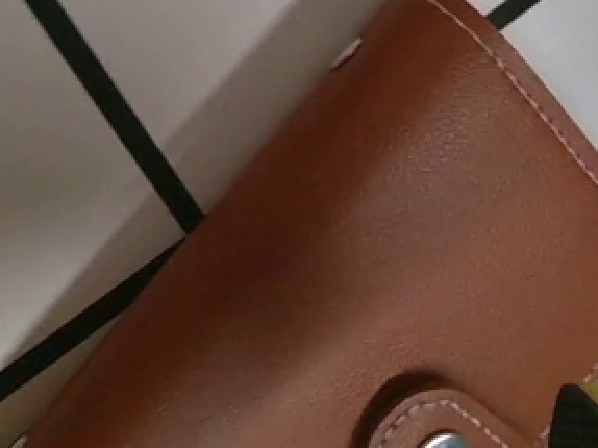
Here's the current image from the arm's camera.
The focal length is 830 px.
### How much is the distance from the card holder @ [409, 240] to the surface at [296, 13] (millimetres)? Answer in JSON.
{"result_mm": 37}

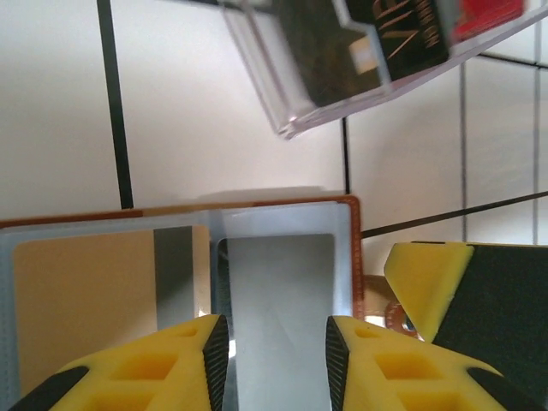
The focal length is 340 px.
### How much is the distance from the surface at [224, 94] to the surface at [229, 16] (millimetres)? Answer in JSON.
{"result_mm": 30}

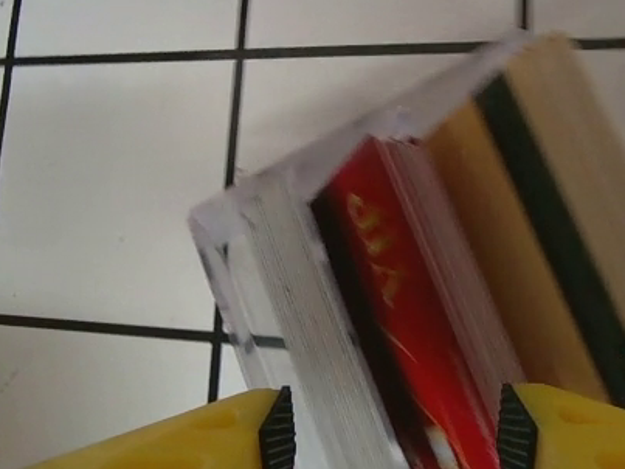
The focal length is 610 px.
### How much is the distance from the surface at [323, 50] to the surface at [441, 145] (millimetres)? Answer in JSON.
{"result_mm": 86}

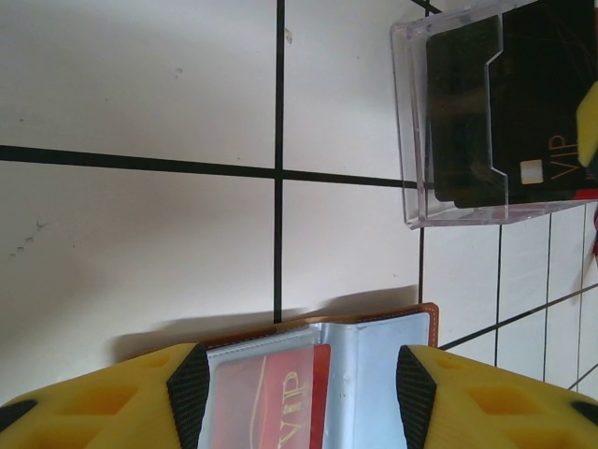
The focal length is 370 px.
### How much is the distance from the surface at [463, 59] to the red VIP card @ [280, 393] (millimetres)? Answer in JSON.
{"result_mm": 178}

